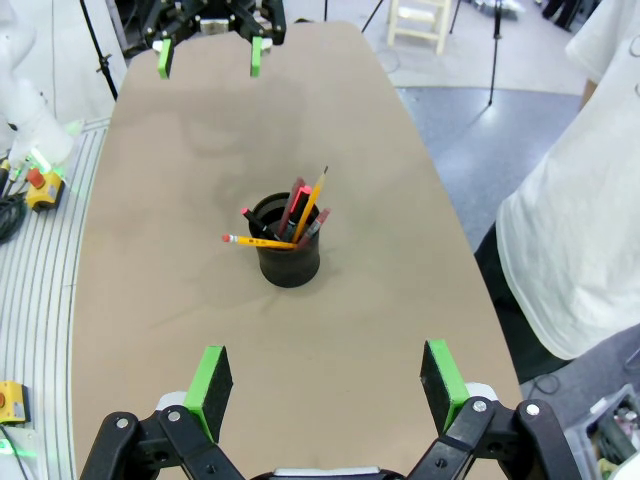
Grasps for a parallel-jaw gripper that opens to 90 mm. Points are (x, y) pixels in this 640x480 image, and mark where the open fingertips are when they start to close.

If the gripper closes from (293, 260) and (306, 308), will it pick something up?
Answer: No

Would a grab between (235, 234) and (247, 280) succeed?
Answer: No

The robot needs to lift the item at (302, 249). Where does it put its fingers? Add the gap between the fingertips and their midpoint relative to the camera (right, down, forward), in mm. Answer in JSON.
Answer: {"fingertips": [[311, 211], [325, 264]], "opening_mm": 74, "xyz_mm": [-3, -16, 427]}

